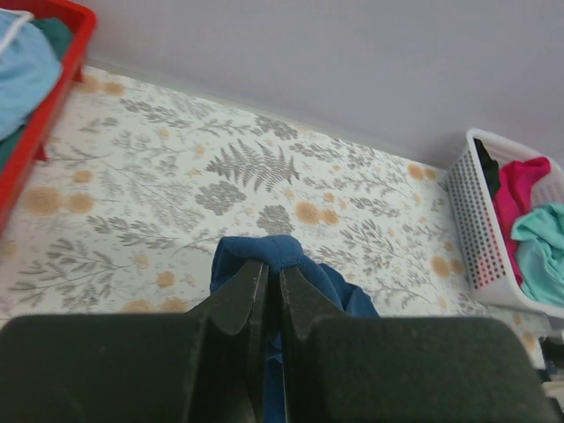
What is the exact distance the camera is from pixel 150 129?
20.15 inches

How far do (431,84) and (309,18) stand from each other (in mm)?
243

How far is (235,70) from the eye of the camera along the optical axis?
1.853 ft

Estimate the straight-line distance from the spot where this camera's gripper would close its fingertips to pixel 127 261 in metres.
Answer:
0.320

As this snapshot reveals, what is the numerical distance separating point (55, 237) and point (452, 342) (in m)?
0.455

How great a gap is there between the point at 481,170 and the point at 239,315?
642 mm

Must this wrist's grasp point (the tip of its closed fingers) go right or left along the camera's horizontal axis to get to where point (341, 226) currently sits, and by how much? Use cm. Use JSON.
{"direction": "right", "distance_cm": 10.9}

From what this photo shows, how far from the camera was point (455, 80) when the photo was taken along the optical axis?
0.579 m

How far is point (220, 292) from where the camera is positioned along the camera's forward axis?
3.70 inches

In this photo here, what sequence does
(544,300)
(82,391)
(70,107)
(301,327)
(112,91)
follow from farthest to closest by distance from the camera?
1. (544,300)
2. (112,91)
3. (70,107)
4. (301,327)
5. (82,391)

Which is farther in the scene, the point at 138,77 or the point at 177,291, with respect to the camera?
the point at 138,77

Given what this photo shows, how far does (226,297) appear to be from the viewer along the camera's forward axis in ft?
0.295

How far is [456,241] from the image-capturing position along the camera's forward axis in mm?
648

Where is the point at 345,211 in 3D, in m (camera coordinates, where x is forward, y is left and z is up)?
(0.580, -0.119, 0.006)

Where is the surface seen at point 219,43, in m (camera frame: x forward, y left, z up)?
(0.527, 0.085, 0.263)

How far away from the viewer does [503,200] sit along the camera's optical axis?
0.647m

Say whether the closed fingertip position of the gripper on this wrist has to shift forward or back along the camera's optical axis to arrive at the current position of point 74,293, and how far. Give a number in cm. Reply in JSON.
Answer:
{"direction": "forward", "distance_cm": 22.8}

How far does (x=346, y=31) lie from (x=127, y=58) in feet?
1.126

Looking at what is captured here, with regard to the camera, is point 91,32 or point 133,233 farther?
point 91,32

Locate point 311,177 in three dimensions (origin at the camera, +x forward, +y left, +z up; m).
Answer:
(0.586, -0.062, 0.063)

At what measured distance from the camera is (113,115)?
19.64 inches

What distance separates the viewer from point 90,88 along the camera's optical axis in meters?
0.506

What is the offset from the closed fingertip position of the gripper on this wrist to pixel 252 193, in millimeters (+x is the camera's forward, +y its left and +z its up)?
(377, 33, 50)

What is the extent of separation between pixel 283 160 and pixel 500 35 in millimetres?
375

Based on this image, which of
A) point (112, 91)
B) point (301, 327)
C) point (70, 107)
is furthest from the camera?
point (112, 91)

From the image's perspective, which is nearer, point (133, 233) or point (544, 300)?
point (133, 233)

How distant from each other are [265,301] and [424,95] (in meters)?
0.619
